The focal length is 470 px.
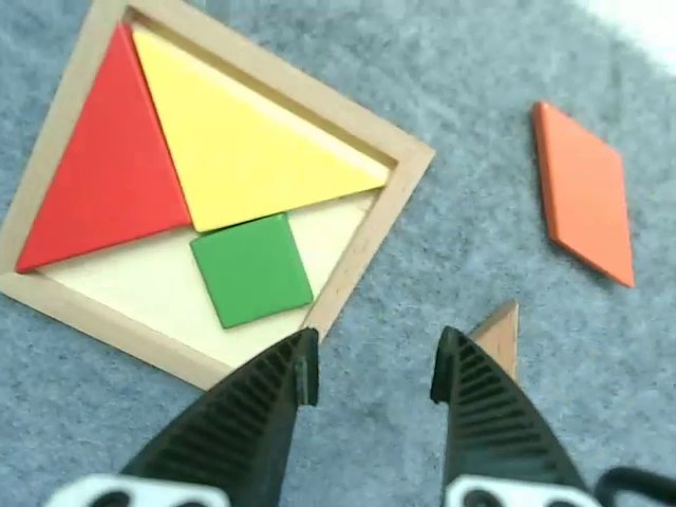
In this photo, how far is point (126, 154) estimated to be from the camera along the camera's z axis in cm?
16.3

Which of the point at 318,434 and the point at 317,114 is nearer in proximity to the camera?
the point at 317,114

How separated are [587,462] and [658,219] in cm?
10.5

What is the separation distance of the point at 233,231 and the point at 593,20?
14.3 cm

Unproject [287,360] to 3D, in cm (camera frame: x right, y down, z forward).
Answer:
(-1.5, 2.5, 11.4)

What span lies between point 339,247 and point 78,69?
0.106 m

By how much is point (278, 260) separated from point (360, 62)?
0.245 feet

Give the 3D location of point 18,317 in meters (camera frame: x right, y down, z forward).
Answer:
(-0.130, 0.025, 0.187)

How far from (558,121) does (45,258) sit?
7.29 inches

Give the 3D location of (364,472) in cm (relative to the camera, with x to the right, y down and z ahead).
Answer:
(0.6, 9.3, 20.3)

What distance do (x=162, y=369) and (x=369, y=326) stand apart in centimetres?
8.2

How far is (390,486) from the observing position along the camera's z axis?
0.204 meters

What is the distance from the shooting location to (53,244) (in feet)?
0.560

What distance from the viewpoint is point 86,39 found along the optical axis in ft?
0.513

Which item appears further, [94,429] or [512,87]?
[94,429]

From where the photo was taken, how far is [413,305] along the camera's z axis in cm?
18.6

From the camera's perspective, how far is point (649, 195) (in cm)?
17.6

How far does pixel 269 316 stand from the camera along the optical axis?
0.606ft

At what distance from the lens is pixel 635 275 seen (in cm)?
18.3

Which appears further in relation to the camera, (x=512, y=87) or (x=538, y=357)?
(x=538, y=357)

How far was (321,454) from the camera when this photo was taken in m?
0.201
